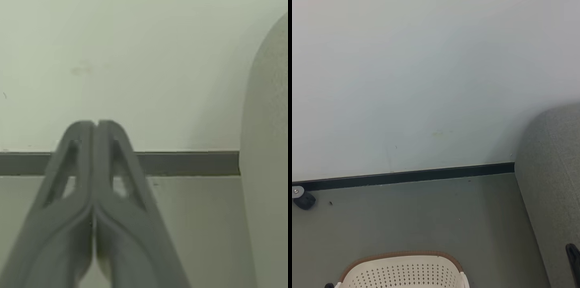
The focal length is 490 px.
Of point column 242, row 45 and point column 179, row 160, the camera is farther from point column 179, row 160.
From the lens, point column 206, row 67 is about 68.5 cm away.
The z-distance from the camera to point column 5, row 230 is 75.6 cm.
The camera is separated from point column 36, row 124 by 77.9 cm.
Point column 47, row 79 sits 72.2 cm from the camera.
From the viewpoint of this photo, point column 109, row 41 is 67.2 cm away.
